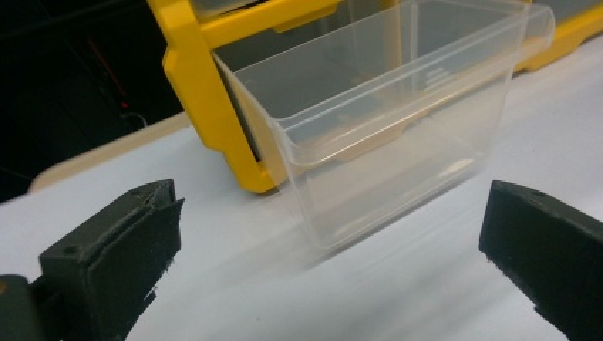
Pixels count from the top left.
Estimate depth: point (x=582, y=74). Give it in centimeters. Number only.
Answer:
25.4
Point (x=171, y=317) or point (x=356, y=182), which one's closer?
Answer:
point (x=356, y=182)
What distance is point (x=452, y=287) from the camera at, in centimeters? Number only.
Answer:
14.8
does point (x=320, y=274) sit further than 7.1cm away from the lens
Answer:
Yep
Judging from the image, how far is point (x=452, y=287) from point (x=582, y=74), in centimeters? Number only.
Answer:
23.6
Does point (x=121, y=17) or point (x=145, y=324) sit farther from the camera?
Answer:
point (x=121, y=17)
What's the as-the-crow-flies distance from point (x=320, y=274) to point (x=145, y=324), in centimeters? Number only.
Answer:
10.1
